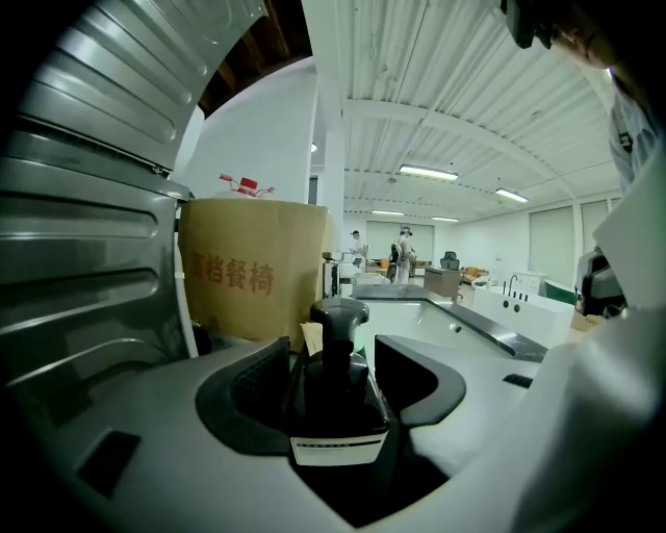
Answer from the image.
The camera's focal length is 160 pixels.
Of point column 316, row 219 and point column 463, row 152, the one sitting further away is point column 463, row 152.
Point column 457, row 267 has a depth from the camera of 3.16 m.
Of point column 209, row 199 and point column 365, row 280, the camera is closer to point column 209, row 199.
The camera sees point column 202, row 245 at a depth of 0.44 m.
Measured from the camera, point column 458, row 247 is 5.36 m away.
